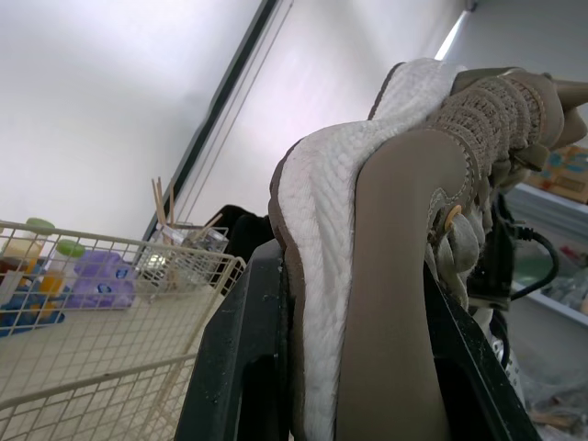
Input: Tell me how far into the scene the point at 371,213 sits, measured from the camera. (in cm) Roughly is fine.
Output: About 7 centimeters.
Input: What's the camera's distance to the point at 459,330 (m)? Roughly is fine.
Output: It's roughly 0.06 meters from the lens.
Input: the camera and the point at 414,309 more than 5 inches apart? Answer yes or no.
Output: no
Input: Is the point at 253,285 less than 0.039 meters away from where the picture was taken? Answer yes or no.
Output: no
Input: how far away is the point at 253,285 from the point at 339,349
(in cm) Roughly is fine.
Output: Approximately 2 centimeters.
